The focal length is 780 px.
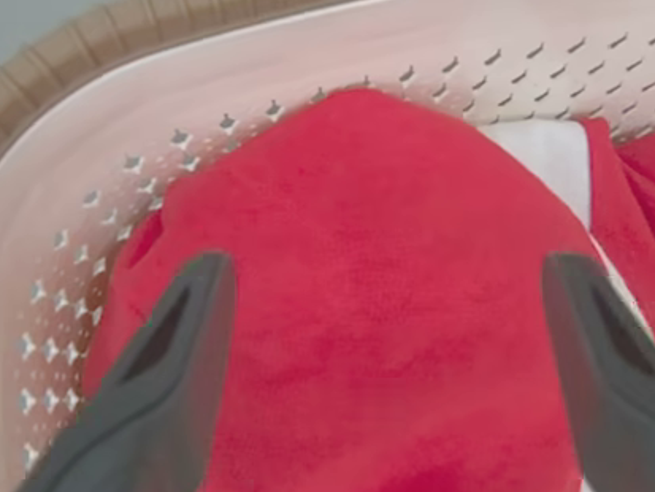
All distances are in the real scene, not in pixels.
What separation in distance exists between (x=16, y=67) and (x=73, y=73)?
0.034 ft

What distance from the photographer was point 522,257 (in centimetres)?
18.7

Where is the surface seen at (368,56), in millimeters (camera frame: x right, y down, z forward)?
(10, -46, 187)

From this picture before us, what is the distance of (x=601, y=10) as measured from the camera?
7.43 inches

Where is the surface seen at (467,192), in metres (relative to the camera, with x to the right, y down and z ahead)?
(0.035, -0.013, 0.191)

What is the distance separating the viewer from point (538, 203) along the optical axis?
19.3 centimetres

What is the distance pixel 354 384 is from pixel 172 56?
0.081m

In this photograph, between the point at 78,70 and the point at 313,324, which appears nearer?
the point at 78,70

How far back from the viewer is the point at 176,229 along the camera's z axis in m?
0.184

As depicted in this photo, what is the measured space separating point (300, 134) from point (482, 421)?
79 millimetres

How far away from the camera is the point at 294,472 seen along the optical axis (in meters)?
0.170

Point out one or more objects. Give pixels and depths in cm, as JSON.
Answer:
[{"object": "clothing", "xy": [373, 410], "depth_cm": 17.5}]

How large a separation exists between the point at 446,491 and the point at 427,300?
0.041 m

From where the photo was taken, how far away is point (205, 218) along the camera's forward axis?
18.4cm

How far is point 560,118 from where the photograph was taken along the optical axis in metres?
0.234

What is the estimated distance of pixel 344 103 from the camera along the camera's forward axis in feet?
0.632
